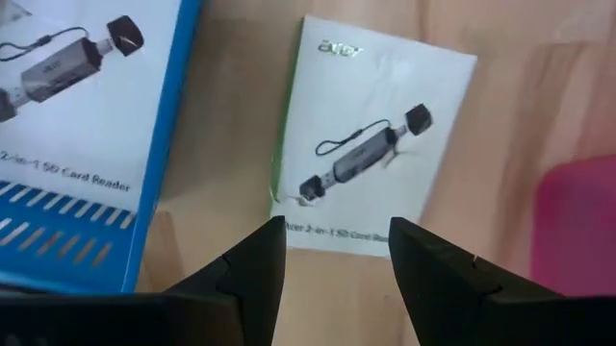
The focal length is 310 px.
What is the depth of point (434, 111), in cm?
16.7
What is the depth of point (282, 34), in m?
0.15
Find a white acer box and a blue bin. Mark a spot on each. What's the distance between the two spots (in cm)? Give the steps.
White acer box: at (379, 83), depth ≈ 15.6 cm
Blue bin: at (71, 239), depth ≈ 13.9 cm
Difference in the image plane ≈ 16.1 cm
Depth difference = 15.6 - 13.9 = 1.7 cm
Total distance = √(difference in the image plane² + depth difference²) = √(16.1² + 1.7²) = 16.2 cm
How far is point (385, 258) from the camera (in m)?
0.20
